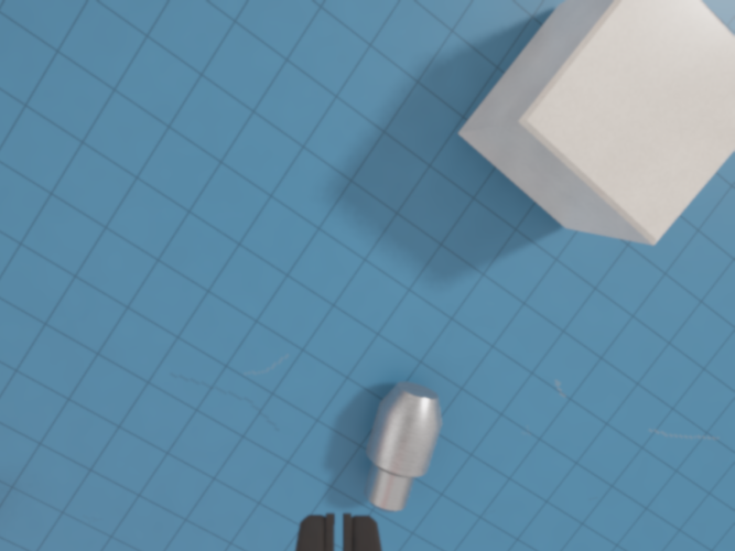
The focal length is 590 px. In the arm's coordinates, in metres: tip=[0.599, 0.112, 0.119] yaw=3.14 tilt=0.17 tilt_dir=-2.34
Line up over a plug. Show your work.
Plug: at (401, 444)
Spot straight below the gripper: (302, 340)
Error right in the picture ≈ 0.025 m
Error up in the picture ≈ -0.025 m
Picture right, in the arm's axes = (cos(yaw), sin(yaw)) = (cos(3.14), sin(3.14)) = (-1.000, 0.002)
Picture up, in the arm's axes = (-sin(yaw), cos(yaw)) = (-0.002, -1.000)
Move = error right · picture right + error up · picture up = 0.025 · (-1.000, 0.002) + (-0.025) · (-0.002, -1.000) = (-0.025, 0.025) m
Target = tip + move = (0.599, 0.112) + (-0.025, 0.025) = (0.574, 0.137) m
Distance to move = √((-0.025)² + 0.025²) = 0.035 m
Lined up before moving (within 0.02 m)? 0.035 ≥ 0.02, so no
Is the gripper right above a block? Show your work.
Block: at (614, 114)
Spot straight below the gripper: (302, 340)
Error right in the picture ≈ 0.062 m
Error up in the picture ≈ 0.058 m
Picture right, in the arm's axes = (cos(yaw), sin(yaw)) = (cos(3.14), sin(3.14)) = (-1.000, 0.002)
Picture up, in the arm's axes = (-sin(yaw), cos(yaw)) = (-0.002, -1.000)
Move = error right · picture right + error up · picture up = 0.062 · (-1.000, 0.002) + 0.058 · (-0.002, -1.000) = (-0.062, -0.058) m
Target = tip + move = (0.599, 0.112) + (-0.062, -0.058) = (0.537, 0.054) m
Distance to move = √((-0.062)² + (-0.058)²) = 0.085 m
Lined up (within 0.02 m)? 0.085 ≥ 0.02, so no
